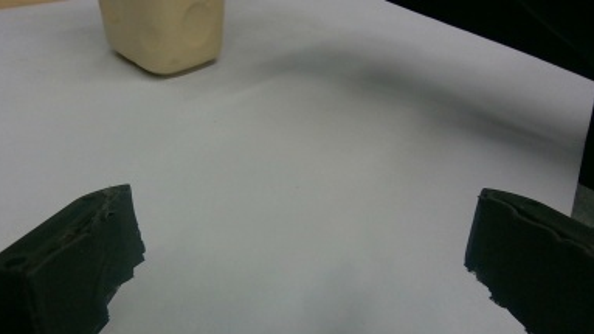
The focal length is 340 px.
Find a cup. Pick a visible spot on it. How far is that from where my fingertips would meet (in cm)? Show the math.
Where the fingertips would meet: at (298, 209), depth: about 11.4 cm
Cup: at (162, 31), depth: about 25.4 cm
Forward = object depth - fingertip depth = 25.4 - 11.4 = 14.0 cm
Right of the fingertips: about -9.2 cm
Down from the fingertips: about -12.5 cm
Total distance = sqrt(forward^2 + right^2 + down^2) = sqrt(14.0^2 + (-9.2)^2 + (-12.5)^2) = 20.9 cm
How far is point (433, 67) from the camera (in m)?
0.397
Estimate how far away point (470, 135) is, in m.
0.300
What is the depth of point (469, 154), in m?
0.278
